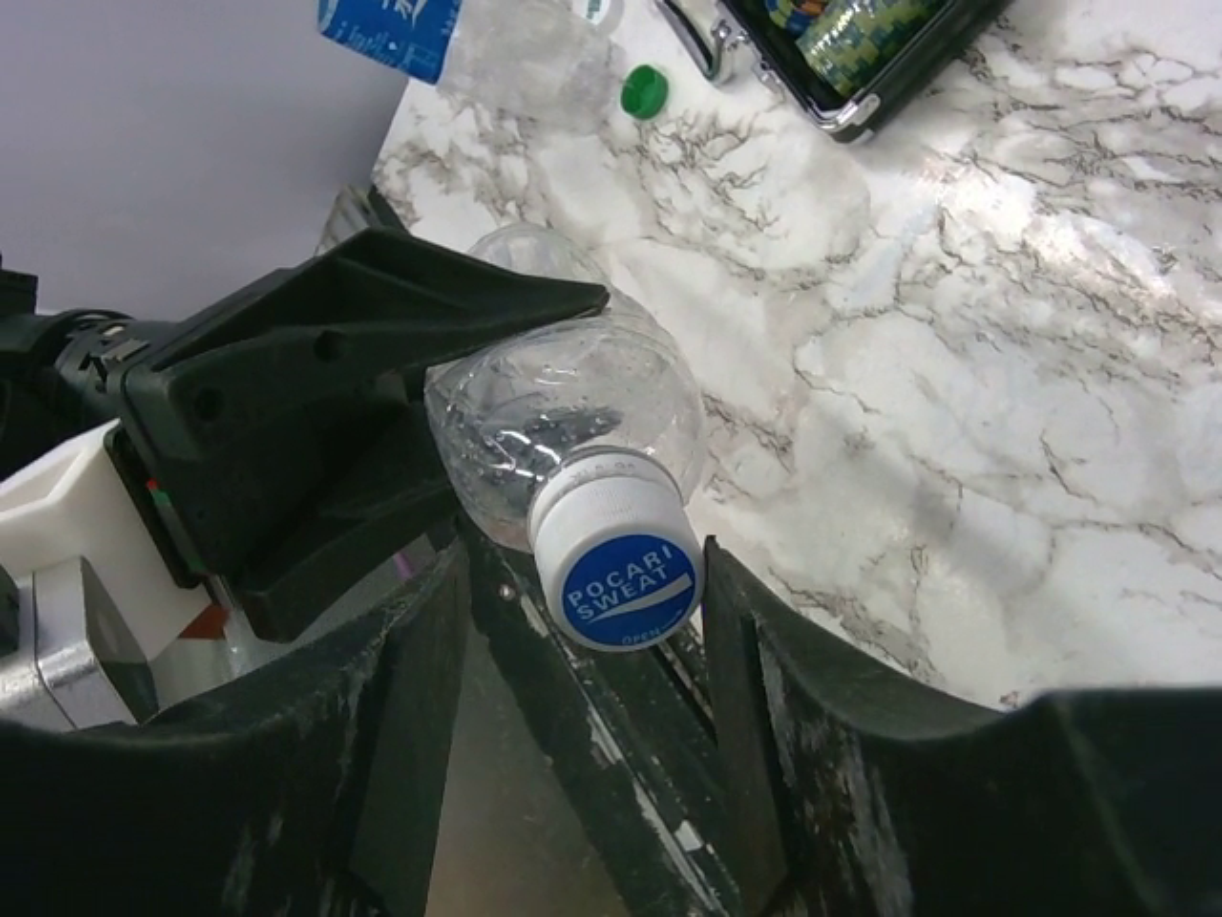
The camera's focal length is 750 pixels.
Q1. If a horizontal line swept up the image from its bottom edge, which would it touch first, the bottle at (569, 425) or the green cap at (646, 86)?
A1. The bottle

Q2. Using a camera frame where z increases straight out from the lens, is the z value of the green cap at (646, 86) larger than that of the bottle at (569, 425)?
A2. Yes

